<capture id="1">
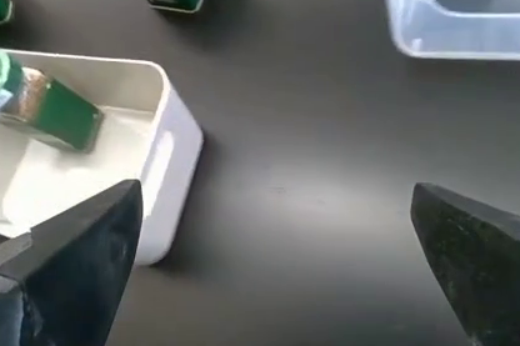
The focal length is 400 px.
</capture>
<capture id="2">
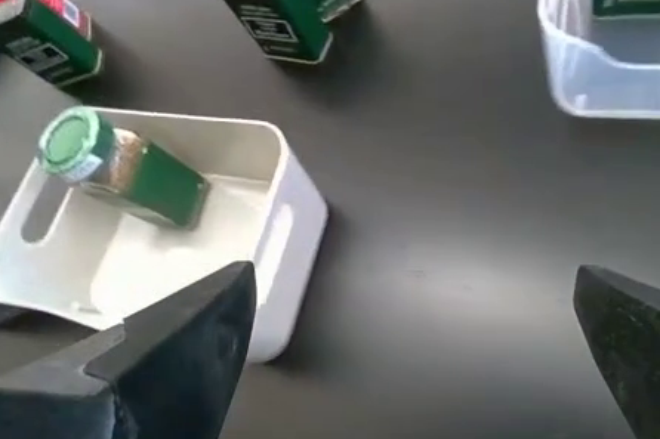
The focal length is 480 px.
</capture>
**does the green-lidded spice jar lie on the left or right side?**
left

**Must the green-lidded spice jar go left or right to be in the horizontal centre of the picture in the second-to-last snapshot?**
right

